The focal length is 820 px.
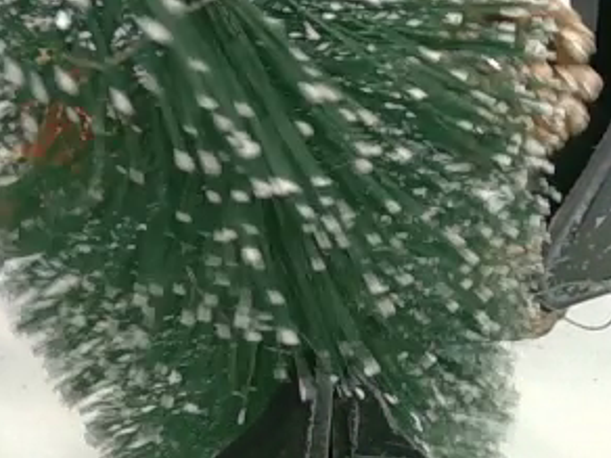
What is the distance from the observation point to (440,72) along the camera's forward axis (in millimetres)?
131

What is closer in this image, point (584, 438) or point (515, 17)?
point (515, 17)

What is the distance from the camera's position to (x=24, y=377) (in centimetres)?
39.6

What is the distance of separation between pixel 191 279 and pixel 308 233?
21mm

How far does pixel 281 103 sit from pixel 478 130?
0.124 feet

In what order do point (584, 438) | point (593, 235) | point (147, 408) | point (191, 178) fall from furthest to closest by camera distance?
1. point (584, 438)
2. point (593, 235)
3. point (147, 408)
4. point (191, 178)

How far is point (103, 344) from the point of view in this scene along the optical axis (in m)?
0.140

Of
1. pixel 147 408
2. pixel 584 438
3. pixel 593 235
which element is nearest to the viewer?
pixel 147 408

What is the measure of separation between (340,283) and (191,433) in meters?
0.041

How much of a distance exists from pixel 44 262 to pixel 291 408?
4.8cm

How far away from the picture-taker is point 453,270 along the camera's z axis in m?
0.143

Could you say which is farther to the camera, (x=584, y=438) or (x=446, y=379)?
(x=584, y=438)

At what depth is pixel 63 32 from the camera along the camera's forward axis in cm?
10.9

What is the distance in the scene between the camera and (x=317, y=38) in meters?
0.120

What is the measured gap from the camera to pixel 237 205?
122 mm

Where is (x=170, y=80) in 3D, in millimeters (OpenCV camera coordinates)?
(-18, -20, 112)

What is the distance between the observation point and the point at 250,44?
11.4cm

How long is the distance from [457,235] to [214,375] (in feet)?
0.158

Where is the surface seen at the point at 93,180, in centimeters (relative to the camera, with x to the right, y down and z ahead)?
(-3.1, -0.7, 12.1)

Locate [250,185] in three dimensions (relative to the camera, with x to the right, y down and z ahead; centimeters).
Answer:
(-0.8, -0.6, 12.0)

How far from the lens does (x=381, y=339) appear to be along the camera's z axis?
5.52 inches

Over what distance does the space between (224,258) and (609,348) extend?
15.65 inches

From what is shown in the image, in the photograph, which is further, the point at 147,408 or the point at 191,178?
the point at 147,408
